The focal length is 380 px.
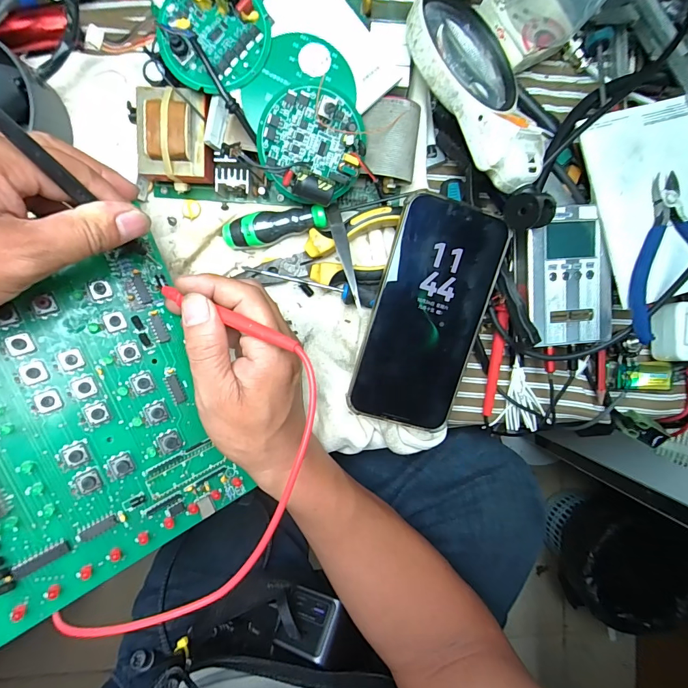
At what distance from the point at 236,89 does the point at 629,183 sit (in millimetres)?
282

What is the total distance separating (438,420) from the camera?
0.29m

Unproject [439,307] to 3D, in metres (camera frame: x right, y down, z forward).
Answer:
(0.069, -0.027, 0.276)

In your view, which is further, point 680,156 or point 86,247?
point 680,156

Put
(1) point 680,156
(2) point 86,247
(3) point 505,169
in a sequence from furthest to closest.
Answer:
(1) point 680,156 → (3) point 505,169 → (2) point 86,247

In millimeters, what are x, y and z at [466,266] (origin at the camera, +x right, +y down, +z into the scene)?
(87, -55, 273)

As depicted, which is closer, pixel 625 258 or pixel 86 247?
pixel 86 247

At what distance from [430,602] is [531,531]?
0.12 m

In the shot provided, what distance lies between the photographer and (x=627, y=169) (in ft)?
0.91

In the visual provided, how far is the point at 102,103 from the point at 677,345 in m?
0.48

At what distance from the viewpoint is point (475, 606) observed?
1.018 ft

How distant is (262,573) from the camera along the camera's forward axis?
426 millimetres

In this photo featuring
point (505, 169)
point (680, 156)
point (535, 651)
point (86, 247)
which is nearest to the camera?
point (86, 247)

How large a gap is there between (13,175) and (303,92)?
0.16 m

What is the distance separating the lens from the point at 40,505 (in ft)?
0.73

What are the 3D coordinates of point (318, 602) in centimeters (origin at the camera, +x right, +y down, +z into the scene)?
(-2.1, 22.2, 32.8)

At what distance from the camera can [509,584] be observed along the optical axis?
349 millimetres

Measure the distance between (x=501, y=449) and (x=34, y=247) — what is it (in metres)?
0.37

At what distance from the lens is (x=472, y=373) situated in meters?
0.33

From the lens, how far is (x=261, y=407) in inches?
9.00

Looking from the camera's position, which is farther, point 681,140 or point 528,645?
point 528,645

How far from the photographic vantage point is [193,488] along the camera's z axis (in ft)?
0.87

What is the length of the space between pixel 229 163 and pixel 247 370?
0.505 feet
